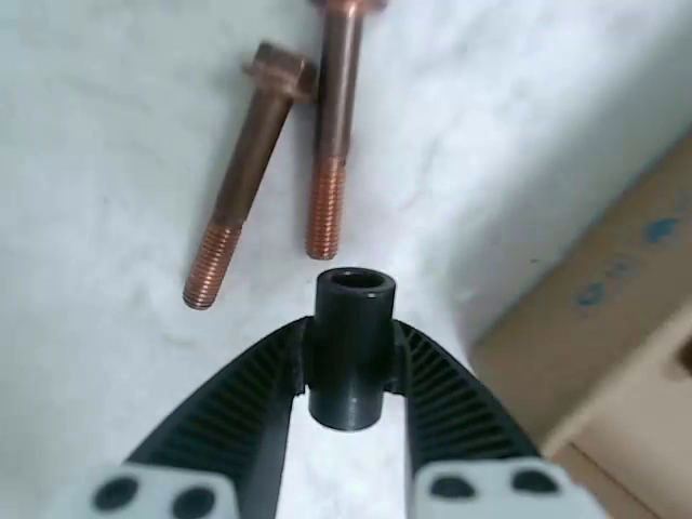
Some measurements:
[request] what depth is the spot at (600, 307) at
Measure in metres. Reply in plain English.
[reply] Approximately 0.116 m.
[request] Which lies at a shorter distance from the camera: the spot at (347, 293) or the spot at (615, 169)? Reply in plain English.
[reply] Going with the spot at (347, 293).
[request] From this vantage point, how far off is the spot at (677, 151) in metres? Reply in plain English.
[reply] Looks like 0.130 m.
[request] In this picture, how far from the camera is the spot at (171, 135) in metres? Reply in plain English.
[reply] That's 0.130 m.
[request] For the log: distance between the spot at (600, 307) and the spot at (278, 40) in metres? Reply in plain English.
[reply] That's roughly 0.103 m.
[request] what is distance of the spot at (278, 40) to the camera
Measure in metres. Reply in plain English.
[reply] 0.124 m.
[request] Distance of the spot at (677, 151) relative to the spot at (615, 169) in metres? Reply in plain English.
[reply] Just about 0.015 m.
